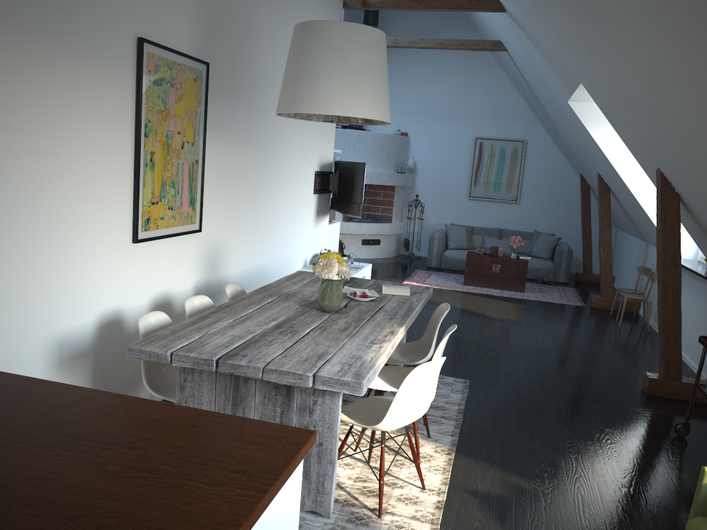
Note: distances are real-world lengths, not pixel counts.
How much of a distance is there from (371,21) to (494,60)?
7.88ft

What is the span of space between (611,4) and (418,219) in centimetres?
874

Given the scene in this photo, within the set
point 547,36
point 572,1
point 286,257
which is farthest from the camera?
point 286,257

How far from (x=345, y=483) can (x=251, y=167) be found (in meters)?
2.90

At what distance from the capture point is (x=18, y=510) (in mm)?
1294

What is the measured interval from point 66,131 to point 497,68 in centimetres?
977

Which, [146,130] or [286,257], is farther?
[286,257]

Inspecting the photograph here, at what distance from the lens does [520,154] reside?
11.5 m

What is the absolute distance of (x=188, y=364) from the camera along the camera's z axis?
2793mm

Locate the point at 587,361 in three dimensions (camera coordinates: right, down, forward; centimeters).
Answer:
(227, 93, 593)

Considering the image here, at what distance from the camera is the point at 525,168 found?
11.5 metres

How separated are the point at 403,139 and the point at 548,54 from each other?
220 inches

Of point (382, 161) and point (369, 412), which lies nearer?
point (369, 412)

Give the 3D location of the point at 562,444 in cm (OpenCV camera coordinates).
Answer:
(137, 117, 401)

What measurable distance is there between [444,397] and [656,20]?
9.43 feet

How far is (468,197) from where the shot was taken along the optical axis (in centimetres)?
1179

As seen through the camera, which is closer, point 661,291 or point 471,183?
point 661,291

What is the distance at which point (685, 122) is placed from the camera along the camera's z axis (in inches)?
140

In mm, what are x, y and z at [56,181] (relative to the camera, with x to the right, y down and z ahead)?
(-1452, -410, 2991)

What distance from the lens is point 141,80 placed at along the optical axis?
351cm

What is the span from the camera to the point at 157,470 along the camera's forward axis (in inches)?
58.9

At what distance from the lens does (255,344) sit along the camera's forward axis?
3.01m

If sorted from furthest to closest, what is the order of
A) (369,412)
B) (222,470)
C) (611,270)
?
1. (611,270)
2. (369,412)
3. (222,470)
